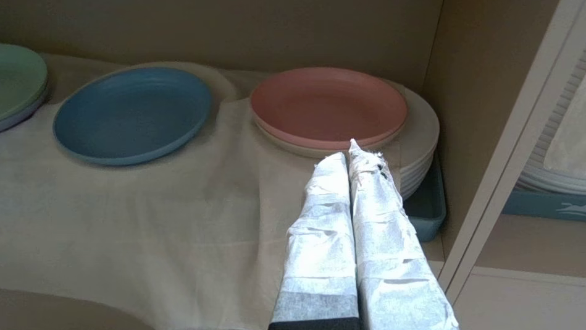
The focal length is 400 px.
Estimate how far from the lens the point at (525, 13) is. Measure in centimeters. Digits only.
29.1
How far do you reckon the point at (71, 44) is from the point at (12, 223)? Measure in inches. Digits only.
14.4
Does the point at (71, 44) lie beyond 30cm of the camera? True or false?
true
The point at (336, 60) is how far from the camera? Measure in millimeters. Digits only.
664
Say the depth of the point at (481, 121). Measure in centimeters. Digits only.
36.3
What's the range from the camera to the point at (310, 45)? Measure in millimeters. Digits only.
655
